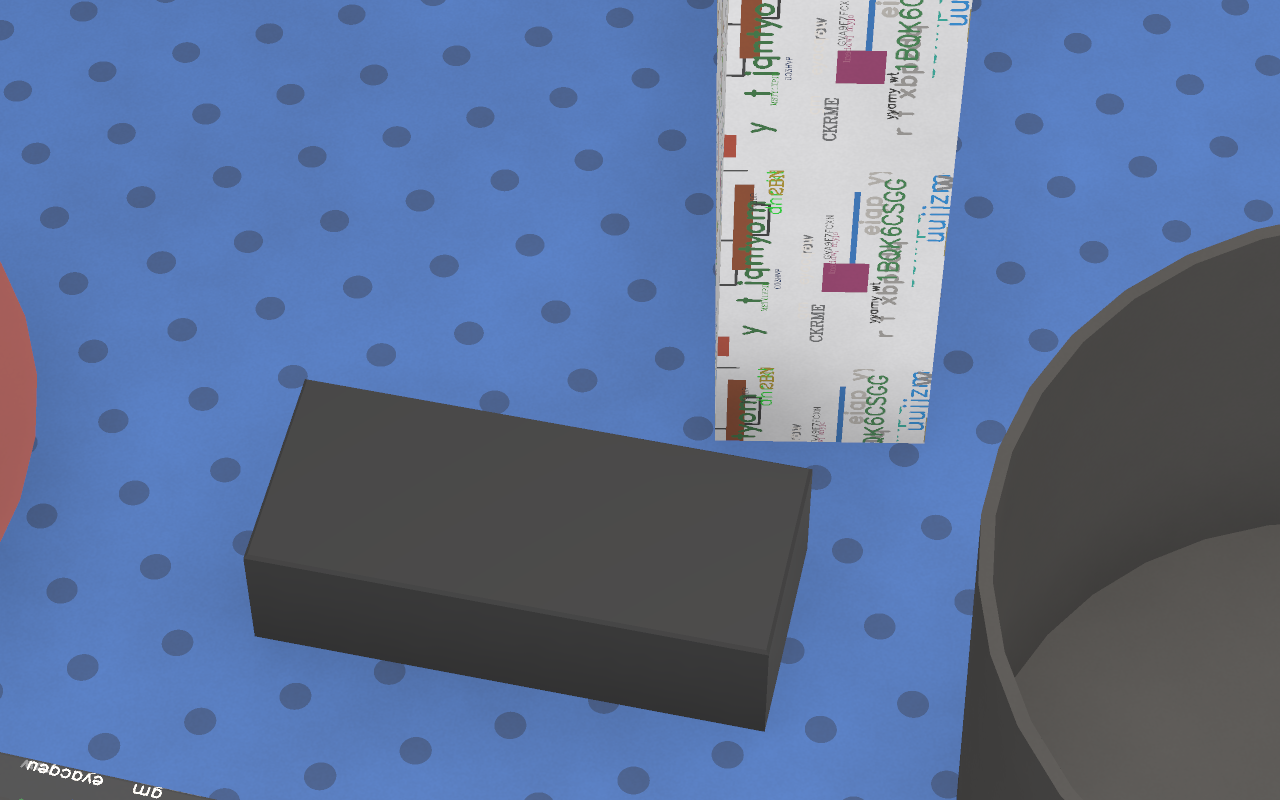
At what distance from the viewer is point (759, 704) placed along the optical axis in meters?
0.86

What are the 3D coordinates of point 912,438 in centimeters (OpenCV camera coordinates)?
(6.8, 1.0, 91.4)

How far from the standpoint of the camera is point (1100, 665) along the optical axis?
872mm

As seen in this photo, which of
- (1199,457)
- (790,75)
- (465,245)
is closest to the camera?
(790,75)

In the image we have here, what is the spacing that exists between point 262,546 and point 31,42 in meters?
0.21

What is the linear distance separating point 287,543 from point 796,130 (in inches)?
6.03

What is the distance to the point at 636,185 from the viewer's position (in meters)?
0.97

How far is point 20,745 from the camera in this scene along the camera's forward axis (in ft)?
2.83

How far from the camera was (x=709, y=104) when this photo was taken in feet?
3.23

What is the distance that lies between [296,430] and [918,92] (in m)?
0.17

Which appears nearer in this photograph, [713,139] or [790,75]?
[790,75]

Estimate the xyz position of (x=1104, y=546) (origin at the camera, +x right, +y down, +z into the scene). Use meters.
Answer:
(0.110, 0.035, 0.870)

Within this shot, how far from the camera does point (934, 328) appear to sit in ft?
2.88

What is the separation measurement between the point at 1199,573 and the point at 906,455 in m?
0.08

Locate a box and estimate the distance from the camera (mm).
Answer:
(530, 553), 854 mm

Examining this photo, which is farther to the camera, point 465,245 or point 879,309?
point 465,245

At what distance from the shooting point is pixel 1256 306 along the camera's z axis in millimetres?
826

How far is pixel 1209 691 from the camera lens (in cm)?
86.8
